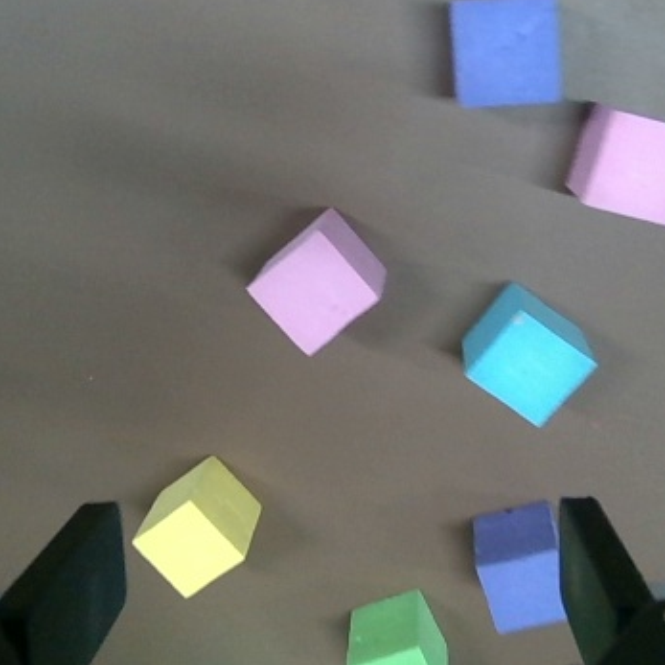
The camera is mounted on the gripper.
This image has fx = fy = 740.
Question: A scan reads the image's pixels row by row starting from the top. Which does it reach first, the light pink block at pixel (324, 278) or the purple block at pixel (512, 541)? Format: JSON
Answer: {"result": "the light pink block"}

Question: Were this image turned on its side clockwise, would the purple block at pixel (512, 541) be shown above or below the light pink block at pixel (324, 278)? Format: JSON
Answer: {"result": "below"}

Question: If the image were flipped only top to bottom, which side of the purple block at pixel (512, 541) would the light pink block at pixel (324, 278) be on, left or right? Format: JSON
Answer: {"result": "left"}

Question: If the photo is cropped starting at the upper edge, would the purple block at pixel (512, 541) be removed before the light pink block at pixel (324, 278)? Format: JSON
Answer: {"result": "no"}

